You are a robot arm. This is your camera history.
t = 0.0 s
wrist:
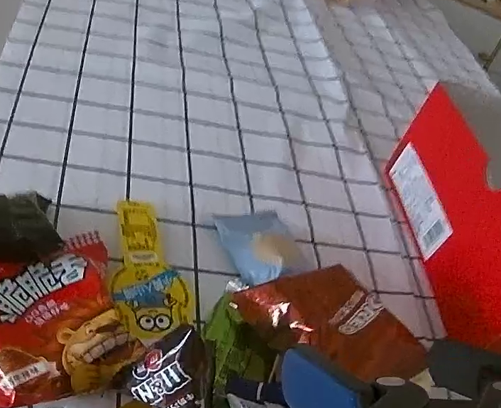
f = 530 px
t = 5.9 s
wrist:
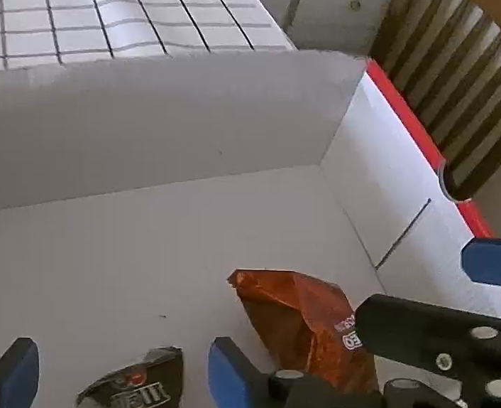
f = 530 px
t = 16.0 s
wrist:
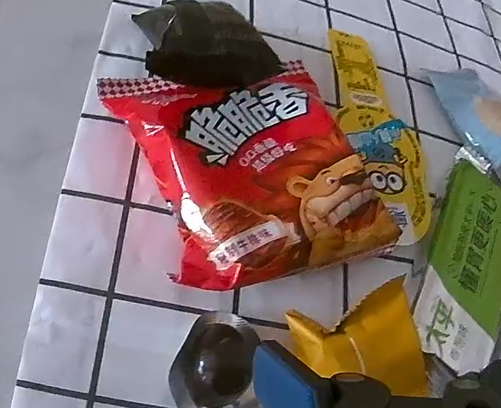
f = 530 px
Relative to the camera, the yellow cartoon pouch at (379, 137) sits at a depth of 0.251 m.
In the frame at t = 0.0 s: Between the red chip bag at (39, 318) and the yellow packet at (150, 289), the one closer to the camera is the red chip bag.
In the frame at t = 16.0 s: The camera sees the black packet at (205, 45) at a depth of 0.203 m.
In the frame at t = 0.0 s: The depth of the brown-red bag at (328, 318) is 0.280 m.
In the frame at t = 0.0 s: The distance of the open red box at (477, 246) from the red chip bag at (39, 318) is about 0.306 m.
